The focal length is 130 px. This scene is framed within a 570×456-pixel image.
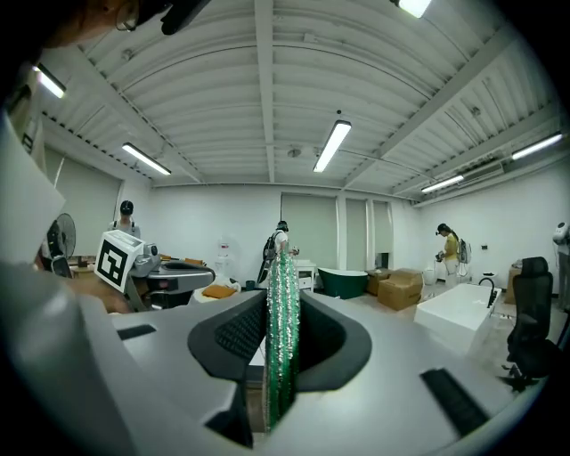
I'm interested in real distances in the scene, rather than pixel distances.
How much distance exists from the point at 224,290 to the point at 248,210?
6.247 feet

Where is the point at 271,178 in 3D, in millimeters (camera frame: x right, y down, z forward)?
(-359, -1081, 2956)

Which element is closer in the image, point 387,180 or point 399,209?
point 387,180

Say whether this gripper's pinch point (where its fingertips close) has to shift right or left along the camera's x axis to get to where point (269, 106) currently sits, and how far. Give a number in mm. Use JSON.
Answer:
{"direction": "left", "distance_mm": 183}

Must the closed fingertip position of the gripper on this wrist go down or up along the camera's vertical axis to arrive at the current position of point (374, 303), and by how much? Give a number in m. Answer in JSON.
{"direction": "down", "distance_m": 1.533}

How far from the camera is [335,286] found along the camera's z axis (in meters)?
2.60

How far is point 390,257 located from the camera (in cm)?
355.4

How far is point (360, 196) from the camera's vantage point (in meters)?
3.60

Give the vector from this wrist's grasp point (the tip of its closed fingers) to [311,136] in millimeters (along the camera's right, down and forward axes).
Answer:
(387, -1448, 1752)

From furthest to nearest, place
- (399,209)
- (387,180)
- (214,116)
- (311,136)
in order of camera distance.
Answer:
1. (399,209)
2. (387,180)
3. (311,136)
4. (214,116)

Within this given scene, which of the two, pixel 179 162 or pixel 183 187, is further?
pixel 183 187

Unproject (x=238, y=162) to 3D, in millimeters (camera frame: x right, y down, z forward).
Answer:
(-1029, -1341, 2598)

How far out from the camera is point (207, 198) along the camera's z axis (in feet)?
10.47

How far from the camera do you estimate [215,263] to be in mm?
2703

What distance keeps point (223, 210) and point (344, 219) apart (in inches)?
123.64

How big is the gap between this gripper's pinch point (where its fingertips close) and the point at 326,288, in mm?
3114

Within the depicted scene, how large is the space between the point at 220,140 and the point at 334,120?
5.866 feet

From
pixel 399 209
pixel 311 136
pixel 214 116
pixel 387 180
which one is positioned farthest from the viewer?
pixel 399 209

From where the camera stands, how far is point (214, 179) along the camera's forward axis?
3.09 meters

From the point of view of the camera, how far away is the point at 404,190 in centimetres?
295.7

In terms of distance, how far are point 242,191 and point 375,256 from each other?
13.967 ft

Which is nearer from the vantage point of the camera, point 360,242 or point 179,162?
point 179,162

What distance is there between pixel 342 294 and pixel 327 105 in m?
3.30

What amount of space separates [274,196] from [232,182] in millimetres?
1108

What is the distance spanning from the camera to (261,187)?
3.35 meters

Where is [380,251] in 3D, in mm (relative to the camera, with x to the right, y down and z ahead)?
(2834, 777, 3551)

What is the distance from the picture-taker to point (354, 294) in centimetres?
266.5
